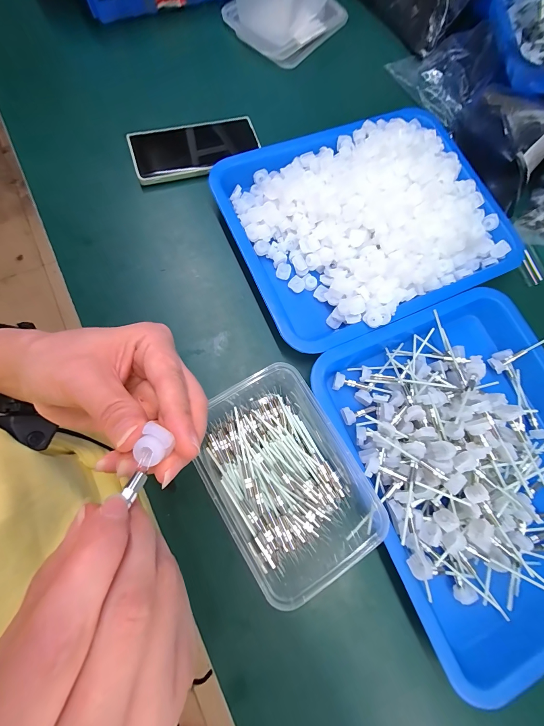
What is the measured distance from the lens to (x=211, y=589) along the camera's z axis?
265 mm

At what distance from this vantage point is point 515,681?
0.24m

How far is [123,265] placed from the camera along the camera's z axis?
338mm

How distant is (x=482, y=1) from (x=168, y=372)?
0.75 meters

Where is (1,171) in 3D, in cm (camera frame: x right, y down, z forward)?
(-100.6, -71.2, 105.4)

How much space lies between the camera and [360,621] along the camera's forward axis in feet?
0.90

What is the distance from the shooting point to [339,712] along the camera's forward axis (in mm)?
259

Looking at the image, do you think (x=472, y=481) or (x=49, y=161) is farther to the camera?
(x=49, y=161)

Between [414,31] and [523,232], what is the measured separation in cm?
34.9

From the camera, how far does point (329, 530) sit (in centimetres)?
26.2

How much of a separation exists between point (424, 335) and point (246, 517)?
10.56 inches

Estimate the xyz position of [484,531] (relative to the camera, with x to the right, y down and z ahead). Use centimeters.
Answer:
(17.8, 14.1, 23.7)

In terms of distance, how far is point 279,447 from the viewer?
0.28m

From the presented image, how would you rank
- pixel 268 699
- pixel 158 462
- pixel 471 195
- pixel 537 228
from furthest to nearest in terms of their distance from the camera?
pixel 537 228
pixel 471 195
pixel 268 699
pixel 158 462

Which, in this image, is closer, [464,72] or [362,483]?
[362,483]

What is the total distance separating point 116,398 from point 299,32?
0.58 m

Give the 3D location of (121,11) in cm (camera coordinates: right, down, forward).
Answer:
(-20.7, -48.5, 39.1)

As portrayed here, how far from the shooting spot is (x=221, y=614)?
0.26 m

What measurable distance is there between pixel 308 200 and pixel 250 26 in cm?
35.2

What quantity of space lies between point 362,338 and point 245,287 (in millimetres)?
147

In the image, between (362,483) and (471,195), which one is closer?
(362,483)

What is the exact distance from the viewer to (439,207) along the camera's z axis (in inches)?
12.50

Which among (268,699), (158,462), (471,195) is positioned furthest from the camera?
(471,195)
